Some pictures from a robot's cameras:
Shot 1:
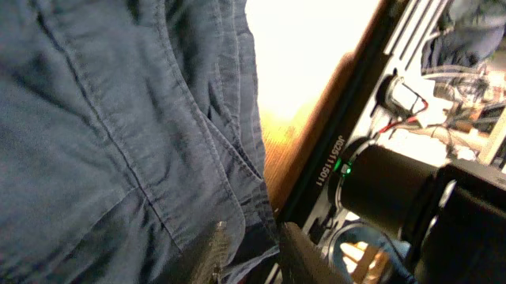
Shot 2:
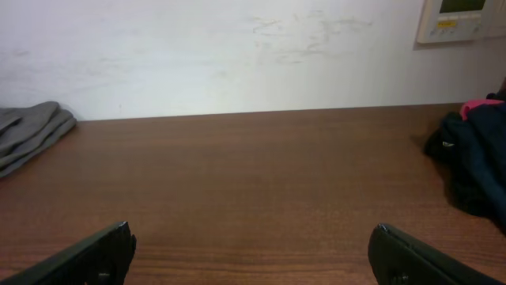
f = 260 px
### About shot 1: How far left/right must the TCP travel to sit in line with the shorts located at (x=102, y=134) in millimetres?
left: 69

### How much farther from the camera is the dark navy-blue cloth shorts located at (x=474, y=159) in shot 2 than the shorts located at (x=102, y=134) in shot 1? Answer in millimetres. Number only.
227

